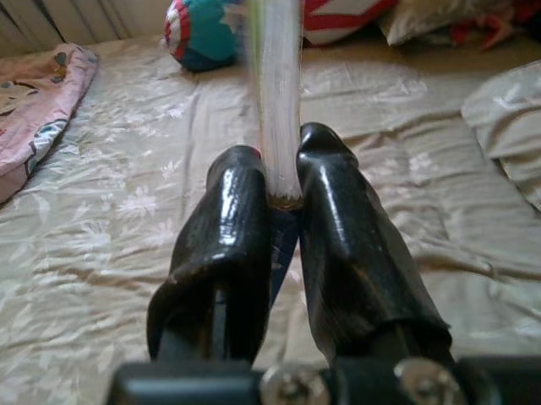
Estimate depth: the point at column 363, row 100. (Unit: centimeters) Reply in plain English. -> Measured from the camera, the point at column 363, row 100 is 81.1 cm away.
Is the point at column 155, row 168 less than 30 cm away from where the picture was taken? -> No
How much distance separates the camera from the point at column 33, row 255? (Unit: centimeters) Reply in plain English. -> The point at column 33, row 255 sits 60.7 cm from the camera.
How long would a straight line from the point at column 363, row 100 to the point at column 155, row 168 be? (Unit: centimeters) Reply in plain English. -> Measured in 3D, the distance from the point at column 363, row 100 to the point at column 155, row 168 is 51.2 cm.
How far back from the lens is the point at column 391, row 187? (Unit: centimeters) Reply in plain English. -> In this image, the depth of the point at column 391, row 187 is roughly 61.2 cm.
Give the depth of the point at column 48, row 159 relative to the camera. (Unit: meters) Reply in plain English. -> From where the picture was taken, the point at column 48, row 159 is about 0.820 m away.
